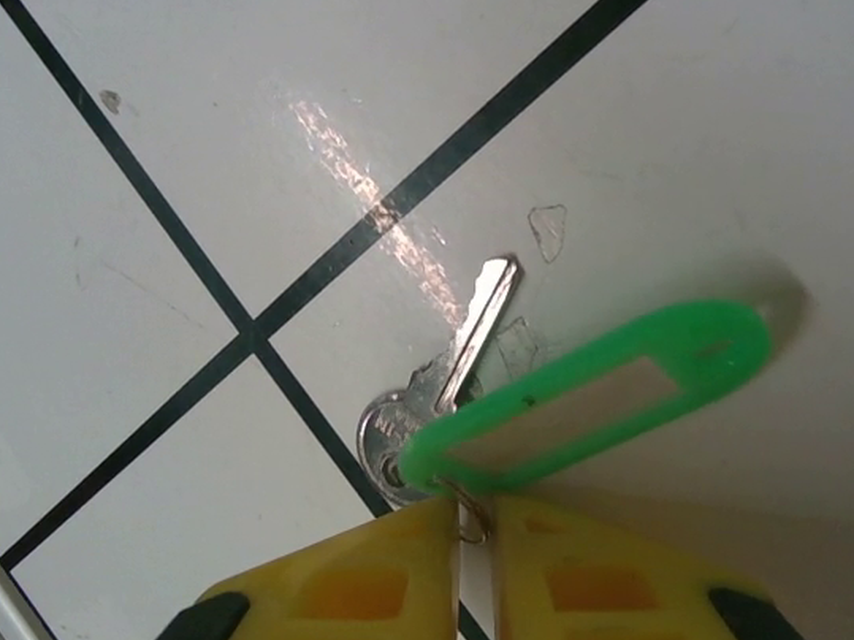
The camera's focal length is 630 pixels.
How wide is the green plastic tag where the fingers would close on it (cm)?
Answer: 1.4
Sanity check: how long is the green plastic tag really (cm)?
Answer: 5.6
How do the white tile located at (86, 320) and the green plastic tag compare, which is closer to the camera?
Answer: green plastic tag
